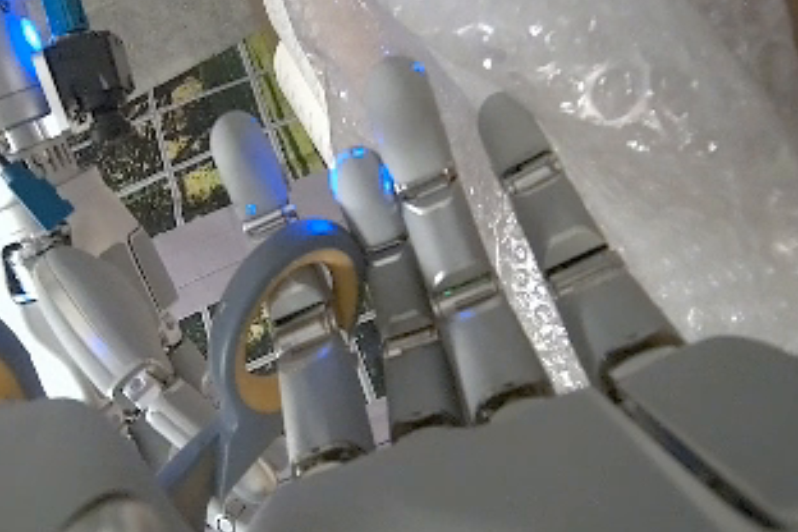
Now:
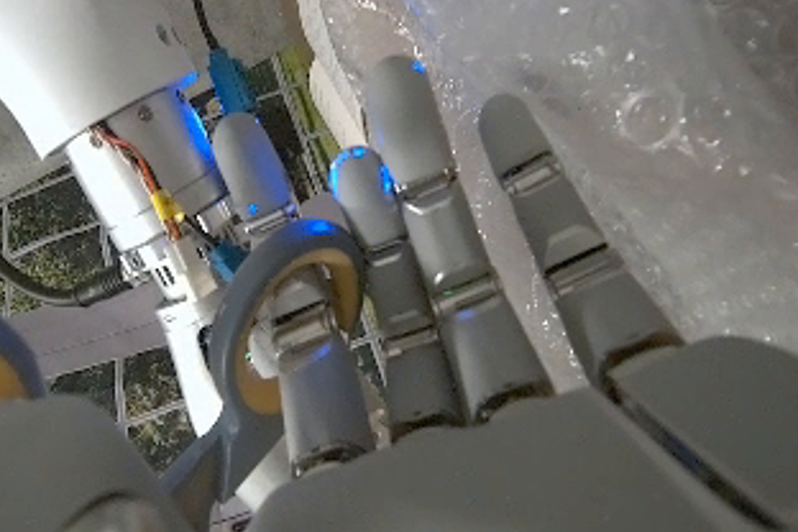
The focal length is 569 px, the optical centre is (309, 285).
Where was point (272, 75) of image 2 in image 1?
[239, 61]
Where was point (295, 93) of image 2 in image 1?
[261, 79]
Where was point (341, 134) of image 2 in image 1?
[308, 119]
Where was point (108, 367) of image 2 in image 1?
hidden
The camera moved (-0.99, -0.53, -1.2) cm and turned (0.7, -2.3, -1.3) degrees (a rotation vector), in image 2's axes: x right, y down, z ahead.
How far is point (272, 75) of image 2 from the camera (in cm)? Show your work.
Match in image 1: (239, 61)
Lens distortion: small, but non-square pixels can throw off triangulation
Estimated depth ~ 114.8 cm
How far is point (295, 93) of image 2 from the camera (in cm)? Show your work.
Match in image 1: (261, 79)
Lens distortion: small, but non-square pixels can throw off triangulation
Estimated depth ~ 111.0 cm
